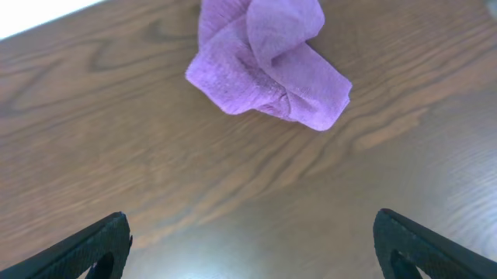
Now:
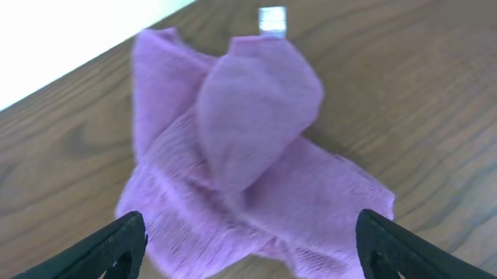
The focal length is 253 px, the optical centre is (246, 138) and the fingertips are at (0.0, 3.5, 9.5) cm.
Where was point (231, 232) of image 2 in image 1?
[258, 87]
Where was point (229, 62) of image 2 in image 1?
out of view
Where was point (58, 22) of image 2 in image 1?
out of view
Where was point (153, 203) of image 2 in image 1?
[212, 68]
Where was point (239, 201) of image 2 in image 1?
[268, 62]
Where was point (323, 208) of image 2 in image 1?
[311, 81]
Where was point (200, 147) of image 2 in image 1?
[246, 38]
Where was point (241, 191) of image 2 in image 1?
[270, 59]
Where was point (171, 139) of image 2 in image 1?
[227, 32]
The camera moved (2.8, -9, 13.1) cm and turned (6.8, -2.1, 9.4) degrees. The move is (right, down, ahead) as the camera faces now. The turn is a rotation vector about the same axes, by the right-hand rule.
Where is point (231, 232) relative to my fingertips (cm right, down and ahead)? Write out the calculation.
In image 1: (258, 87)
Lens distortion: small
Without the rotation = (258, 87) rotated by (-6.8, 2.1, -9.4) degrees = (261, 115)
Disparity in y = 115 − 232 = -117 px
Pixels from centre = 115 − 138 = -23 px
Depth = (focal length × move down − pixels from centre × move ahead) ÷ disparity = (253 × (-9) − (-23) × 13.1) ÷ (-117) = (-2277 − (-301.3)) ÷ (-117) = -1975.7 ÷ (-117) = 16.9 cm
Right of the camera = (x − centre x) × depth ÷ focal length = (231 − 246) × 16.9 ÷ 253 = -1.0 cm
Down from the camera = (y − centre y) × depth ÷ focal length = (232 − 138) × 16.9 ÷ 253 = 6.3 cm
From the fingertips = (right, down, depth) − fingertips = (-1.0, 6.3, 16.9) − (0.0, 3.5, 9.5) = (-1.0, 2.8, 7.4) cm
Between the fingers? no
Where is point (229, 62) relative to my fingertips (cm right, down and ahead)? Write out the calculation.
In image 1: out of view, so can't triangulate
Estimated depth ≈ 20.9 cm
Right of the camera = (x − centre x) × depth ÷ focal length = (229 − 246) × 20.9 ÷ 253 = -1.4 cm
Down from the camera = (y − centre y) × depth ÷ focal length = (62 − 138) × 20.9 ÷ 253 = -6.3 cm
From the fingertips = (right, down, depth) − fingertips = (-1.4, -6.3, 20.9) − (0.0, 3.5, 9.5) = (-1.4, -9.8, 11.4) cm
Between the fingers? no
